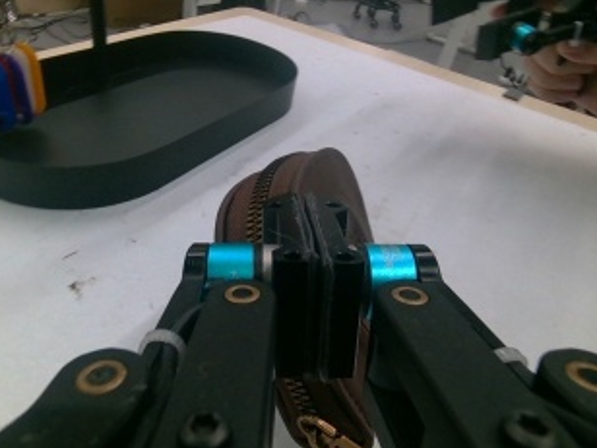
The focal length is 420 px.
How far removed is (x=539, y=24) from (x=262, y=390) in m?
0.314

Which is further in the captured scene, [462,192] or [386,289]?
[462,192]

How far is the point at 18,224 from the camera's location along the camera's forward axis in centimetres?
22.0

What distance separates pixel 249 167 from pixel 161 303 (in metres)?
0.136

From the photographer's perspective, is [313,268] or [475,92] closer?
[313,268]

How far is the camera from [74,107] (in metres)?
0.324

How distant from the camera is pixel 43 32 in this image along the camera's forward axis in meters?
2.054

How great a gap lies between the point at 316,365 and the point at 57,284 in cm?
15.9

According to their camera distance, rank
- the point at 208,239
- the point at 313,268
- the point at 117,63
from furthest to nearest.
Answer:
the point at 117,63 > the point at 208,239 > the point at 313,268

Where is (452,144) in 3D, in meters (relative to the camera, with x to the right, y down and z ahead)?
(0.139, -0.072, 0.396)

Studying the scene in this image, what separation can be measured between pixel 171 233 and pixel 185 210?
2.2cm

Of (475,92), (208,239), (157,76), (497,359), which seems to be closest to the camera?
(497,359)

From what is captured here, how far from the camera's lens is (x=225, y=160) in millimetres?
307

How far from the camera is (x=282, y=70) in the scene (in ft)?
1.350

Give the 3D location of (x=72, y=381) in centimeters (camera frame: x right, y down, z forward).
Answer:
(-3.0, 2.1, 5.4)

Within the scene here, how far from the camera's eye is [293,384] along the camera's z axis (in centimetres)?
10.2

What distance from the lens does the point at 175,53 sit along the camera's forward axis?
0.421 metres

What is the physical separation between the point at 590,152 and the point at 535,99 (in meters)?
0.129

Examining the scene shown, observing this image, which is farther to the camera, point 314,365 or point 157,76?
point 157,76

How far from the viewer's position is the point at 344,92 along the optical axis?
17.73 inches

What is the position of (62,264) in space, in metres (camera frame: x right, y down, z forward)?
(-0.120, 0.021, 0.205)

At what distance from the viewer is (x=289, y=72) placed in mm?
401

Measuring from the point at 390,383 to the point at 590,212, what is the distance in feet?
1.124
